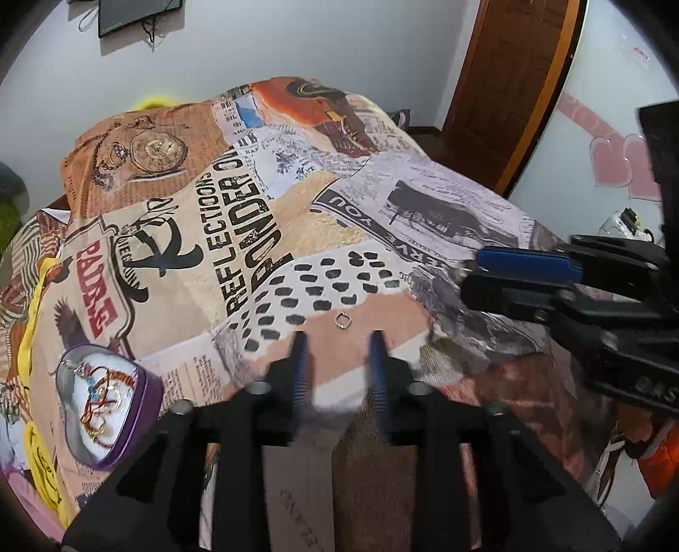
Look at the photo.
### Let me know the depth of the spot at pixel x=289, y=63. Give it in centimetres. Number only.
103.1

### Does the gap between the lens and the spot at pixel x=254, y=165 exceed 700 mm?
No

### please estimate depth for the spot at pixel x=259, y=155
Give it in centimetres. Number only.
33.1

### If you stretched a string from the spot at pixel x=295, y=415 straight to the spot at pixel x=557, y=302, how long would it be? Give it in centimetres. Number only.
10.1

